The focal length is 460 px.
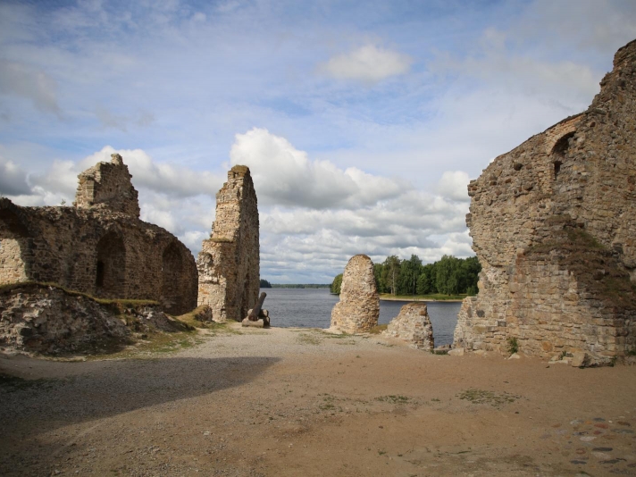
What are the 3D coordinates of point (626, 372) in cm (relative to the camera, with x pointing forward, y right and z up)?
(809, 549, -237)

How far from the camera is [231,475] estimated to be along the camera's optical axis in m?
4.23

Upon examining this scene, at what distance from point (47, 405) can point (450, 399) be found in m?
5.60

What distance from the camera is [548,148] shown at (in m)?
12.1

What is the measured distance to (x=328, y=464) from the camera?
15.0 feet

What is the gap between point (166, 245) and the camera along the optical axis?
22.3m

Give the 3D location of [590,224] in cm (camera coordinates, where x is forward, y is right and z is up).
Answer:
(1027, 615, 31)

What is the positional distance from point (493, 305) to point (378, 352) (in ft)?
11.0

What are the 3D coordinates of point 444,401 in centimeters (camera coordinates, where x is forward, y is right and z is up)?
(700, 192, -248)

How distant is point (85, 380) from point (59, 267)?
1090 centimetres

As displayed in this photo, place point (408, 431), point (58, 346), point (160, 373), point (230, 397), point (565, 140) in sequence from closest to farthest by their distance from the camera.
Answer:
point (408, 431) → point (230, 397) → point (160, 373) → point (58, 346) → point (565, 140)

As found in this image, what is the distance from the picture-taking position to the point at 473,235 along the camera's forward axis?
517 inches

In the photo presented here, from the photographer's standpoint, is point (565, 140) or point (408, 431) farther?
point (565, 140)

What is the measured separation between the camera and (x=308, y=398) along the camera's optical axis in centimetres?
699

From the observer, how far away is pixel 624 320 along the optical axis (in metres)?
8.80

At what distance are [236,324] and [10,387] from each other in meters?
13.1

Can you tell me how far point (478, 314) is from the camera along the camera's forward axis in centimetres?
1170

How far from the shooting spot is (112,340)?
11416 millimetres

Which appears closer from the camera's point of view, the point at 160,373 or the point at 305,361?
the point at 160,373

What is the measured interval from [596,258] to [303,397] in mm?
6924

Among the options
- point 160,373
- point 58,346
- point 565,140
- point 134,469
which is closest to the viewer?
point 134,469

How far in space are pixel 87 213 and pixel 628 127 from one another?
705 inches

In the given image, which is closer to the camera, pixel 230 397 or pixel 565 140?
pixel 230 397
